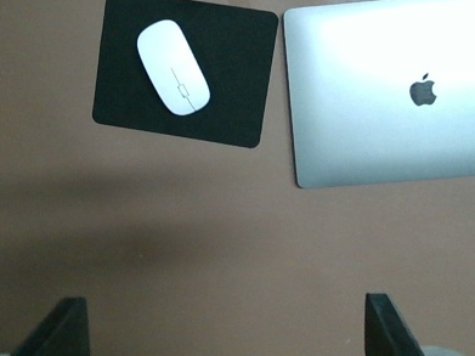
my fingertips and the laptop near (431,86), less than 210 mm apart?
No
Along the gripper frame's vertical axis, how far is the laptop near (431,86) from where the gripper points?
76 mm up
